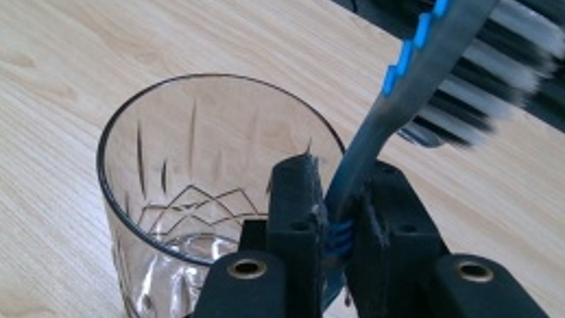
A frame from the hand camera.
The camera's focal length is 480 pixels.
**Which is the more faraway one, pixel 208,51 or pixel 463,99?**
pixel 208,51

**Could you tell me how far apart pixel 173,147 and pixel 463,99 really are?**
approximately 12.7 centimetres

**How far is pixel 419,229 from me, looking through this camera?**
approximately 7.7 centimetres

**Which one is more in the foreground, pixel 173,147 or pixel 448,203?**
pixel 173,147

